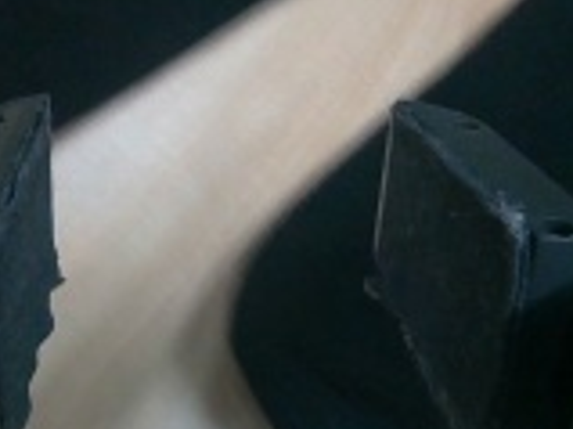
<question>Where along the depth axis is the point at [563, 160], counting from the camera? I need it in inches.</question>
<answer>8.0 in.</answer>
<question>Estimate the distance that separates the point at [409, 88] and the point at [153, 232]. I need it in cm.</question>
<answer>7.8 cm.</answer>
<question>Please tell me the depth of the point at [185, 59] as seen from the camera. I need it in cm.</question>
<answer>18.1 cm.</answer>
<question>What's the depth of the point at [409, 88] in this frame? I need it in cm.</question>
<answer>20.1 cm.</answer>
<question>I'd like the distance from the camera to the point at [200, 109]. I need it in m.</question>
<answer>0.177 m.</answer>
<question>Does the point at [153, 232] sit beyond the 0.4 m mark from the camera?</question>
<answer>Nope.</answer>
